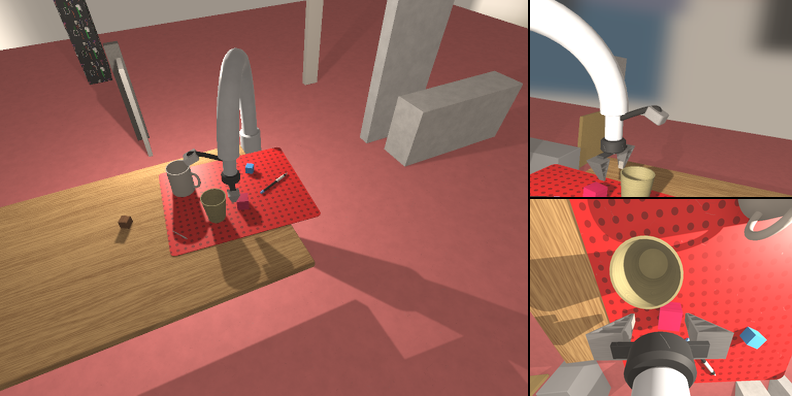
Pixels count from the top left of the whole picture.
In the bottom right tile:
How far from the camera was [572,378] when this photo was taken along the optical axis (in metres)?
1.01

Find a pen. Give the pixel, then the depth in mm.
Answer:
(705, 363), 303 mm

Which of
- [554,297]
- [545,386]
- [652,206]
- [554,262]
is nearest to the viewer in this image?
[652,206]

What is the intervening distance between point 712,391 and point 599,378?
1.22m

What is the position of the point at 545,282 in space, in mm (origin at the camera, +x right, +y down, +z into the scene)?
(-227, -29, 246)

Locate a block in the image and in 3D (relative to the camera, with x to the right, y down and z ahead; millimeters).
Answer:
[670, 316], at (17, 34, 219)

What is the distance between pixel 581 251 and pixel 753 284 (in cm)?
31.6

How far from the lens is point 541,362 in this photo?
1303mm

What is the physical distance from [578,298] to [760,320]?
37.9 cm

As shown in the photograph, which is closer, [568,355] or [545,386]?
[568,355]

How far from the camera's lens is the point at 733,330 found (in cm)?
27.3

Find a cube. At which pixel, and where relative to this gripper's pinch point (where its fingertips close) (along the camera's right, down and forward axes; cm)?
(753, 337), offset (18.2, 5.2, 7.1)

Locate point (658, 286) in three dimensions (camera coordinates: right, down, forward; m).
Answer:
(-0.004, -0.018, 0.198)

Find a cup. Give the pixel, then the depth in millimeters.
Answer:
(646, 272), 225 millimeters

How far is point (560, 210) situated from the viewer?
0.647 ft

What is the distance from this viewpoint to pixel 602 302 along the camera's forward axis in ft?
0.85

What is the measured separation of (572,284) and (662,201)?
22.0 centimetres

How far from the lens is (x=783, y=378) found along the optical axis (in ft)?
3.87

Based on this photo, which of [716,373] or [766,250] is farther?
[716,373]

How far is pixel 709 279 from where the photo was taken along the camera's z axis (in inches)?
9.06

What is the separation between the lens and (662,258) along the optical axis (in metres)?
0.21
